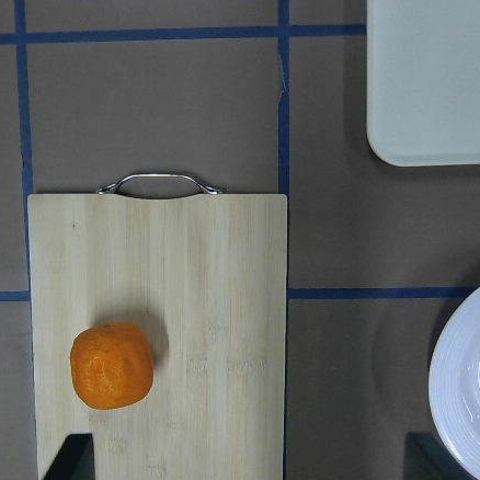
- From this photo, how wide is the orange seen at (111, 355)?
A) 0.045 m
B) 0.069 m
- B
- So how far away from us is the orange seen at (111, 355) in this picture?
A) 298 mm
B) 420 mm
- B
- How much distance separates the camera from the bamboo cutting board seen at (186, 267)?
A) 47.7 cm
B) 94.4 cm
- A
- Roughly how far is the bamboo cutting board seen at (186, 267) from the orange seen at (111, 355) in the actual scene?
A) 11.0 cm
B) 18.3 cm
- A
